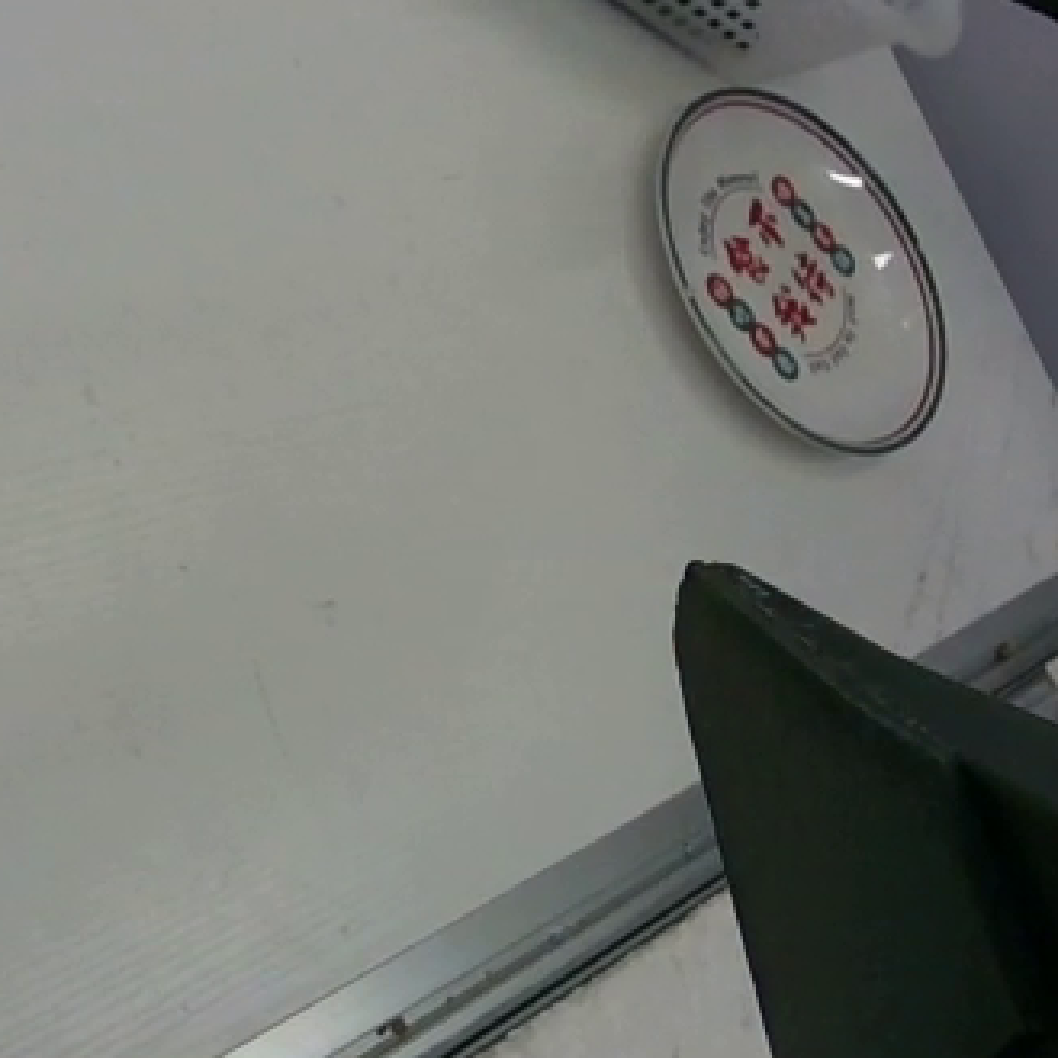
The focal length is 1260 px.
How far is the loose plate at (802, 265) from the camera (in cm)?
63.0
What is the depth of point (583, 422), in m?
0.529
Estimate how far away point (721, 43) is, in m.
0.632
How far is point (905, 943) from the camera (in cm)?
9.1
